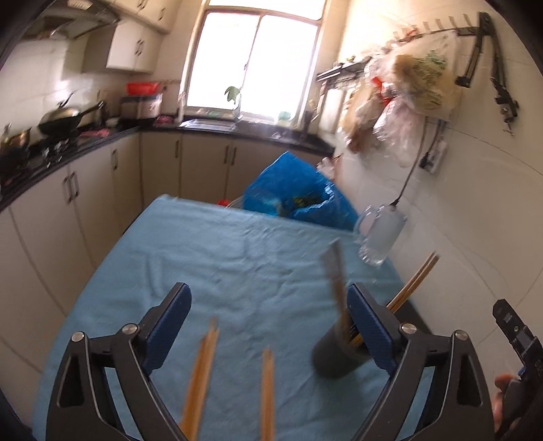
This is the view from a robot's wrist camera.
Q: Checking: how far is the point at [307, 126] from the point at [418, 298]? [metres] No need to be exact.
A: 1.7m
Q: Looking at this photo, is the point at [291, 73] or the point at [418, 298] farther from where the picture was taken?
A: the point at [291, 73]
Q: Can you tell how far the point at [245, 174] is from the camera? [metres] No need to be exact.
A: 1.5m
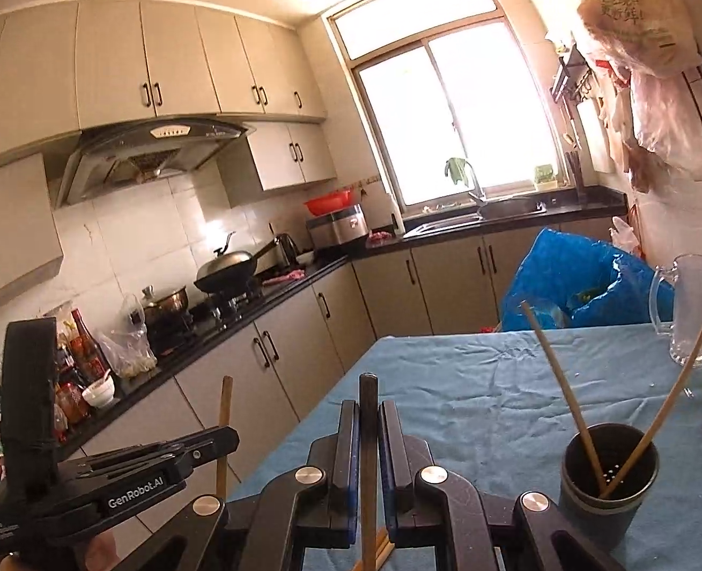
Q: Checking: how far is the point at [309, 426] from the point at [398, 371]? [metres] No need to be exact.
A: 0.2m
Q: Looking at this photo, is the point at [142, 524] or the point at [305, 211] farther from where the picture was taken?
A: the point at [305, 211]
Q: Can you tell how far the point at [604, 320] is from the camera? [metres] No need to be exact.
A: 0.5m
